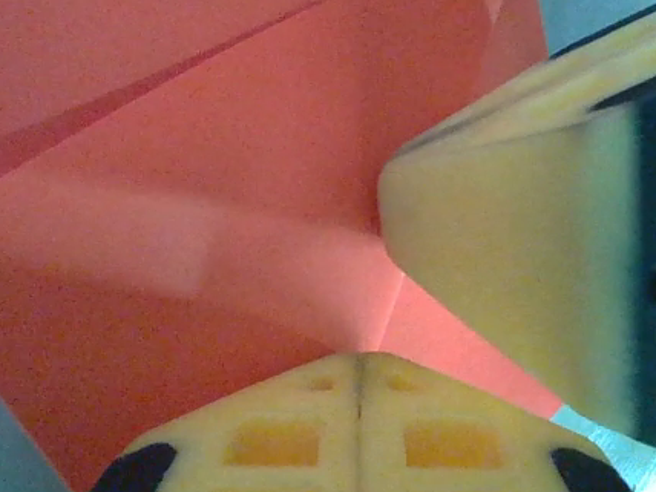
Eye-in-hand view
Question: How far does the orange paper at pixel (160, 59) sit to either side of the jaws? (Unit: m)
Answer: 0.024 metres left

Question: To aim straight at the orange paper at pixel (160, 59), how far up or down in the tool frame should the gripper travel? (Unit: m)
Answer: 0.048 metres up

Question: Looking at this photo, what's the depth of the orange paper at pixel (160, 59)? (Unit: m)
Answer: 0.071 metres

